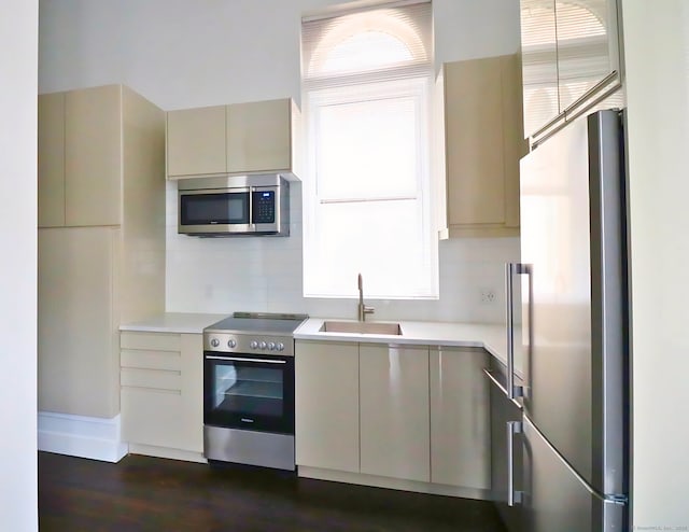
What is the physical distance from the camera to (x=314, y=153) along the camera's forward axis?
2.73 meters

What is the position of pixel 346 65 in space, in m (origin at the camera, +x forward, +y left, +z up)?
(2.66, -0.01, 1.59)

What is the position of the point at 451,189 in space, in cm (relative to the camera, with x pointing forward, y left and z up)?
(204, -65, 47)

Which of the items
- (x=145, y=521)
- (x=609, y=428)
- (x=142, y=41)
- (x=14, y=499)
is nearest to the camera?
(x=609, y=428)

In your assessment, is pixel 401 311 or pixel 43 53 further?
pixel 43 53

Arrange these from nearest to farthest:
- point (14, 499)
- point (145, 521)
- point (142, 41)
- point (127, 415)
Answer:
point (14, 499), point (145, 521), point (127, 415), point (142, 41)

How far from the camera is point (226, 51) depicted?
281cm

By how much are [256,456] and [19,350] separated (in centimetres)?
141

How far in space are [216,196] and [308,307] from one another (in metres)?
1.07

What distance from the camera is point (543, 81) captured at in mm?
1282

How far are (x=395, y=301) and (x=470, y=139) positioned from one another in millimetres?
1201

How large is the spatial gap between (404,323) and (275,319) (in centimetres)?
100

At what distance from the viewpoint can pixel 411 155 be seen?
8.48ft

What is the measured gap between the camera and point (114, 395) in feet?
7.52

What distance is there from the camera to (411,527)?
1732mm

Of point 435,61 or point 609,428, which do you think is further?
point 435,61

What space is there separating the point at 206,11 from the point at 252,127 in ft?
4.46

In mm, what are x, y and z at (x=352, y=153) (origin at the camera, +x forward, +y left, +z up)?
(2682, -65, 899)

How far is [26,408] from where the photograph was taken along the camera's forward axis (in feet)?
4.19

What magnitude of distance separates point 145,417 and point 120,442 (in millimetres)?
263

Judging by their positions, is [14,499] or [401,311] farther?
[401,311]

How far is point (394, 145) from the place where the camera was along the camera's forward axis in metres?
2.61

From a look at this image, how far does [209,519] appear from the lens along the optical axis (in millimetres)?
1777
